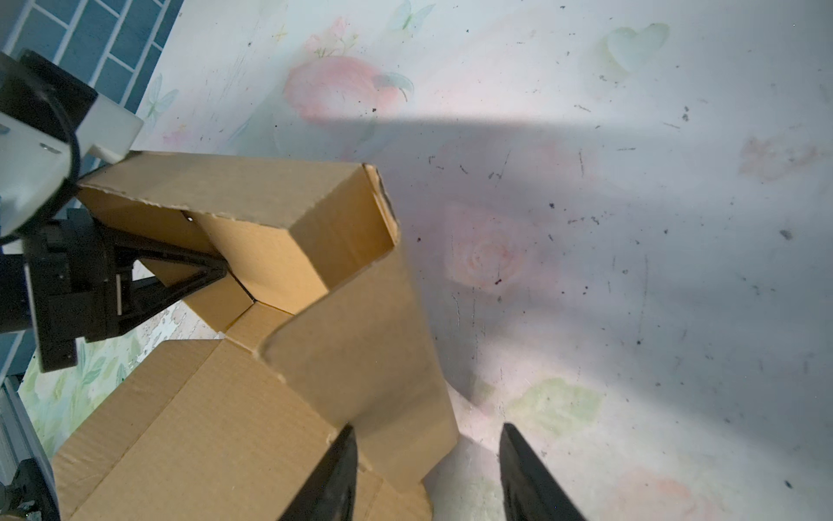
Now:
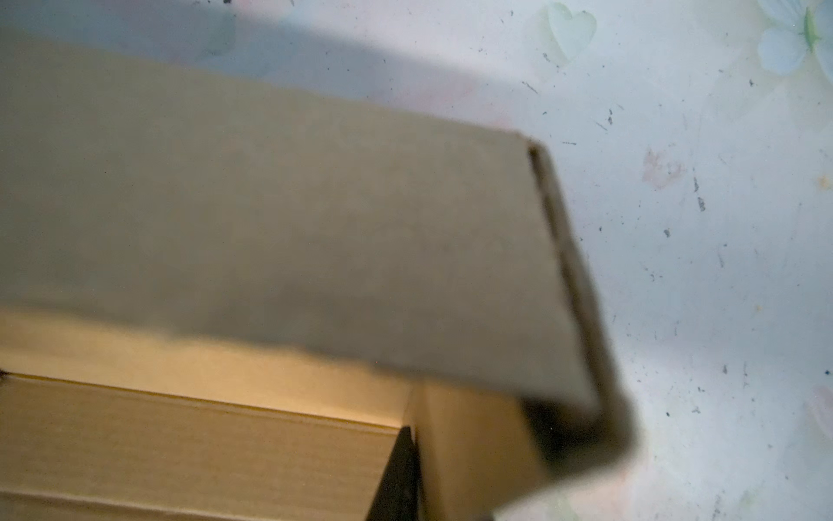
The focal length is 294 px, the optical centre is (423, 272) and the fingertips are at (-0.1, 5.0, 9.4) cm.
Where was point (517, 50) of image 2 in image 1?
[571, 81]
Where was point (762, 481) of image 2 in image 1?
out of view
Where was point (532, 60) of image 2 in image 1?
[586, 85]
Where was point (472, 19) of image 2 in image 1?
[530, 70]
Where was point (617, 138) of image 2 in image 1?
[695, 134]
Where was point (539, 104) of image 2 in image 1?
[592, 120]
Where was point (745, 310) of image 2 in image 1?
out of view
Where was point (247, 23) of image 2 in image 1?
[381, 119]
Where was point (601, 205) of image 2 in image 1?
[669, 206]
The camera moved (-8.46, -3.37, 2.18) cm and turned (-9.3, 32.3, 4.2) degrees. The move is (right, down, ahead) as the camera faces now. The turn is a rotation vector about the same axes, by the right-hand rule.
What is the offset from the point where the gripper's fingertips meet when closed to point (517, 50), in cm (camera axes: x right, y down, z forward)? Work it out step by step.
Same point in image 1: (571, 81)
Lens distortion: small
Corrected for the turn = (571, 81) rotated by (9.3, -32.3, -4.2) degrees = (385, 24)
Shift in x = 385 - 517 = -132 px
Pixels from centre = 385 - 423 = -38 px
Depth = (focal length * move right - pixels from centre * move ahead) / shift = (294 * (-8.46) - (-38) * 2.18) / (-132) = (-2487.24 - (-82.84)) / (-132) = -2404.4 / (-132) = 18.2 cm
Right of the camera ≈ 5.9 cm
Down from the camera ≈ -12.9 cm
Offset = (right, down, depth) - fingertips = (5.9, -12.9, 18.2) - (-0.1, 5.0, 9.4) = (6.0, -17.9, 8.8) cm
Would closing now pinch that exact spot? no
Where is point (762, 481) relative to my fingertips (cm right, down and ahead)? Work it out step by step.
Same point in image 1: out of view, so can't triangulate
Estimated depth ≈ 19.1 cm
Right of the camera ≈ 22.2 cm
Down from the camera ≈ 12.7 cm
Offset = (right, down, depth) - fingertips = (22.2, 12.7, 19.1) - (-0.1, 5.0, 9.4) = (22.3, 7.7, 9.7) cm
Would closing now pinch that exact spot? no
